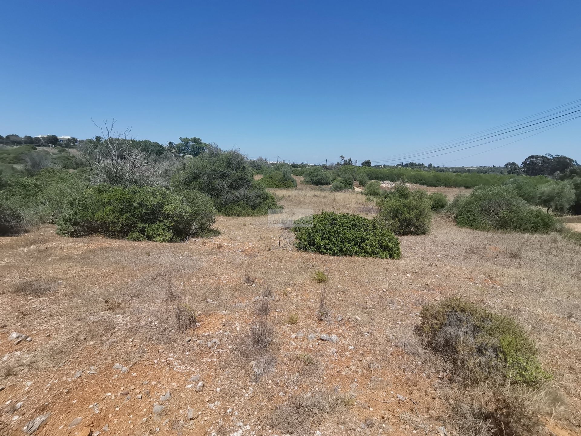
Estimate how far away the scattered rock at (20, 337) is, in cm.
287.1
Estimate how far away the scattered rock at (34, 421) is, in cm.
192.4
